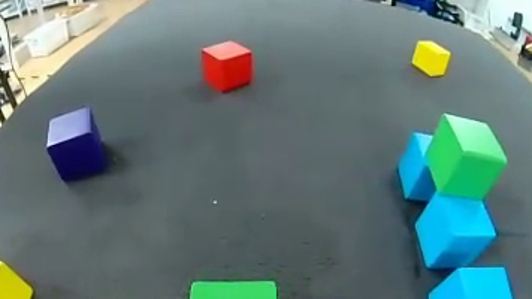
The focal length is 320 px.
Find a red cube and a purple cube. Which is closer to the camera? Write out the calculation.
Red cube: at (226, 62), depth ≈ 22.8 cm
Purple cube: at (73, 144), depth ≈ 16.5 cm
Depths: 16.5 < 22.8
Closer: purple cube
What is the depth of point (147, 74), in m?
0.270
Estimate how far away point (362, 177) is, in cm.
18.3
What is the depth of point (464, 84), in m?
0.285
